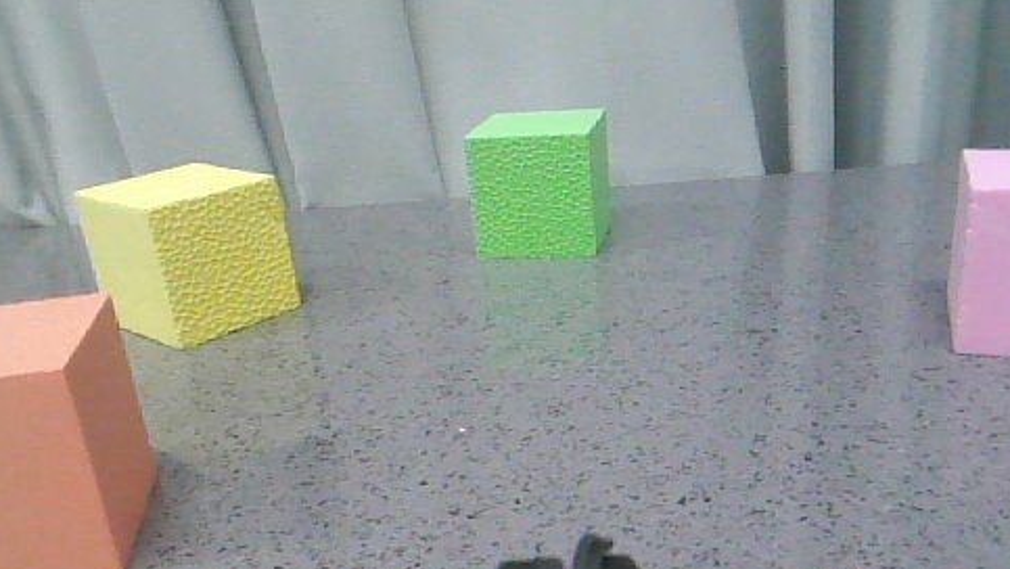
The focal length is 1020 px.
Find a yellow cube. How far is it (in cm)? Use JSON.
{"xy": [189, 243], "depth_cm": 41.9}
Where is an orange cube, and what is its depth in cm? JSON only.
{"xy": [26, 469], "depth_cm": 26.0}
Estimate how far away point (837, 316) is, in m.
0.408
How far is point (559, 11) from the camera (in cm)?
59.4
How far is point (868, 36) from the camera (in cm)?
62.0
